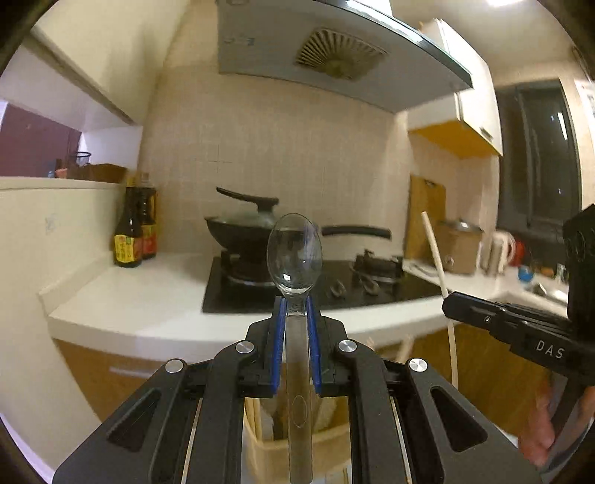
If you stretched a string from the spot at (177, 92) straight to the spot at (340, 376), how long would it be? Give it in cm.
=> roughly 106.6 cm
Length of the straight line joining the spot at (359, 57) and the spot at (430, 260)? Give it in cm.
=> roughly 109.2 cm
How far from the camera would you say the spot at (430, 260) is? Give it in cm.
=> roughly 115.8 cm
Need to know the nearer one: the spot at (448, 187) or the spot at (129, 239).
=> the spot at (129, 239)
